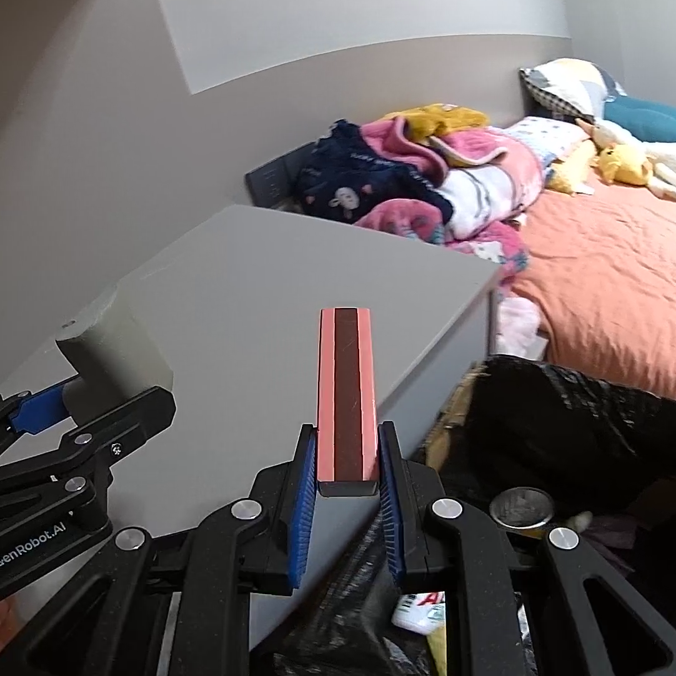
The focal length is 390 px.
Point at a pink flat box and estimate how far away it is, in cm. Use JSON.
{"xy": [346, 390], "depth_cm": 12.2}
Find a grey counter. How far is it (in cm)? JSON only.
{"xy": [285, 271], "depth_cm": 41.8}
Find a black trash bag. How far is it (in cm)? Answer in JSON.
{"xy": [629, 421], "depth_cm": 30.4}
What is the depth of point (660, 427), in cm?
28.2
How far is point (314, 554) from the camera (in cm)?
28.5
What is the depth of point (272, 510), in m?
0.080
